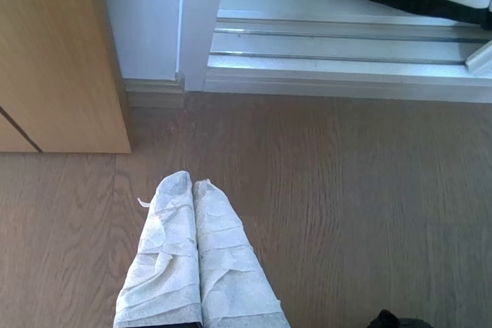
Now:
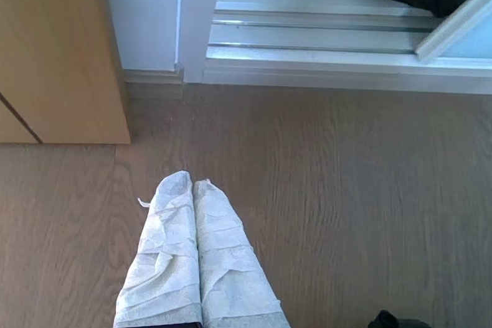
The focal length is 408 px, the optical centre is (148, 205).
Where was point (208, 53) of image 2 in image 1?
[210, 62]
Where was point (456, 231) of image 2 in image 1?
[459, 242]
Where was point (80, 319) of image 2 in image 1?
out of view
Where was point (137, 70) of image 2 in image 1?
[138, 79]
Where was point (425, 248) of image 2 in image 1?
[427, 258]
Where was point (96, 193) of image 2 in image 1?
[96, 203]
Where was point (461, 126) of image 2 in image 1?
[464, 135]
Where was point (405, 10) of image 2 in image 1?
[409, 19]
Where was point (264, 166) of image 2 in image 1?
[265, 175]
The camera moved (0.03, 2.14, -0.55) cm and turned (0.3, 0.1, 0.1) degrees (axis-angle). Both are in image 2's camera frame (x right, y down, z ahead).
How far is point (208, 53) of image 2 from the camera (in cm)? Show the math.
Same point in image 1: (210, 62)
Lens distortion: small
With the camera's turn undone = (210, 62) rotated by (-0.3, -0.1, -0.1) degrees = (209, 64)
Disparity in y = 64 - 53 = 11 px
Pixels from centre = 64 - 205 = -141 px
Depth = (focal length * move down - pixels from centre * move ahead) / disparity = (408 * 2.14 - (-141) * (-0.55)) / 11 = (873.12 - 77.55) / 11 = 795.57 / 11 = 72.3 cm
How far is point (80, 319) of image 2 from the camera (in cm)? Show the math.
Same point in image 1: out of view, so can't triangulate
Depth by eye ~ 69.7 cm
